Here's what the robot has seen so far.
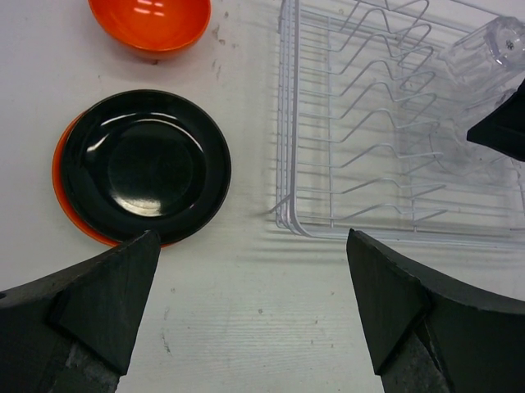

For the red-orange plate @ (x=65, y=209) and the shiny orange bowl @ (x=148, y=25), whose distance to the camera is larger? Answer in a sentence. In this photo, of the red-orange plate @ (x=65, y=209) and the shiny orange bowl @ (x=148, y=25), the more distant one is the shiny orange bowl.
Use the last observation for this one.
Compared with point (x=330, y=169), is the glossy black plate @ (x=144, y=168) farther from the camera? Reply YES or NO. NO
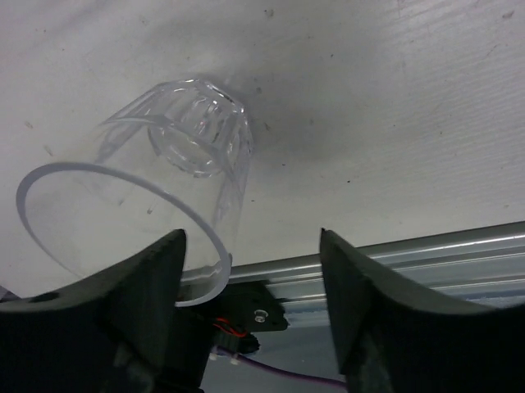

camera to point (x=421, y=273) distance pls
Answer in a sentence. From the lens, point (x=421, y=273) is about 234 millimeters away.
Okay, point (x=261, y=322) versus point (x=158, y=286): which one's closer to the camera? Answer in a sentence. Looking at point (x=261, y=322) and point (x=158, y=286), what sits nearer the lens is point (x=158, y=286).
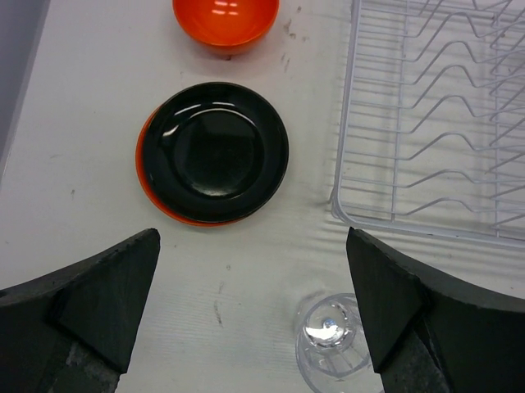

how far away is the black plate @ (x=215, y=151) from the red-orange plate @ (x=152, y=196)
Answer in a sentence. Measured point to point, the red-orange plate @ (x=152, y=196) and the black plate @ (x=215, y=151) are 80 millimeters apart.
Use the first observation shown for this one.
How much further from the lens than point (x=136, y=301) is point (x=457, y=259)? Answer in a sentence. The additional distance from the camera to point (x=457, y=259), beyond point (x=136, y=301), is 294 millimeters.
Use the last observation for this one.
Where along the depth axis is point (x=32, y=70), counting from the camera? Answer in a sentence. The distance between the lens and point (x=32, y=70) is 376 millimeters.
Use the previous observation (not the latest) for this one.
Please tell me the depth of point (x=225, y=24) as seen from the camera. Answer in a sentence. The camera depth at point (x=225, y=24) is 145 millimeters.
